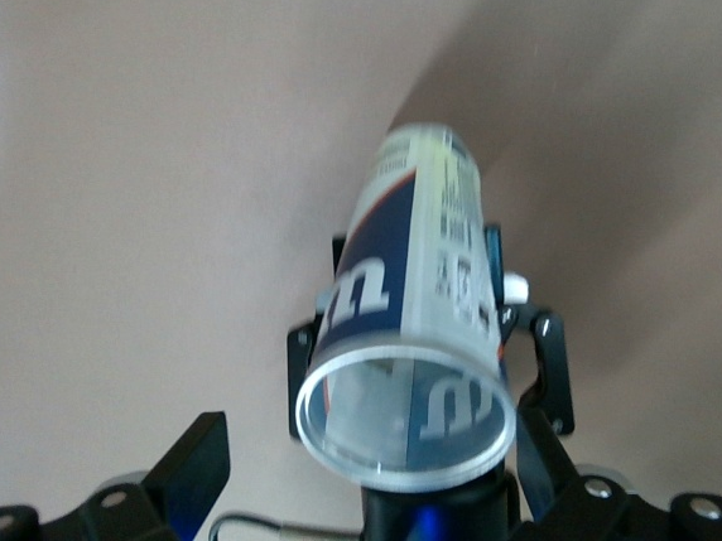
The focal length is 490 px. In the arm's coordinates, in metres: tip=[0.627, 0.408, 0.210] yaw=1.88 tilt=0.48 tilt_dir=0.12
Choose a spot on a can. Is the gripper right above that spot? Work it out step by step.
Can: at (415, 315)
Spot straight below the gripper: (416, 157)
Error right in the image: about 0.012 m
Error up in the image: about 0.018 m (measured parallel to the ground, though from here the point appears below the landing spot)
Image right, in the arm's axes = (cos(yaw), sin(yaw)) = (cos(1.88), sin(1.88)) = (-0.304, 0.953)
Image up, in the arm's axes = (-sin(yaw), cos(yaw)) = (-0.953, -0.304)
Move = error right * image right + error up * image up = 0.012 * (-0.304, 0.953) + 0.018 * (-0.953, -0.304) = (-0.021, 0.006) m
Target = tip + move = (0.627, 0.408) + (-0.021, 0.006) = (0.606, 0.414) m
Distance to move = sqrt((-0.021)^2 + 0.006^2) = 0.022 m
Lined up (within 0.02 m)? 0.022 >= 0.02, so no
